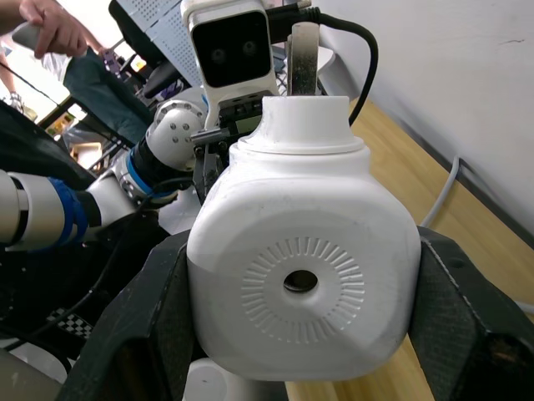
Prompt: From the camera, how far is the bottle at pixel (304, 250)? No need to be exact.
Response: Roughly 3 in

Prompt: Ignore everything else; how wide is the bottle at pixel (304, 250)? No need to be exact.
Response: Roughly 2 in

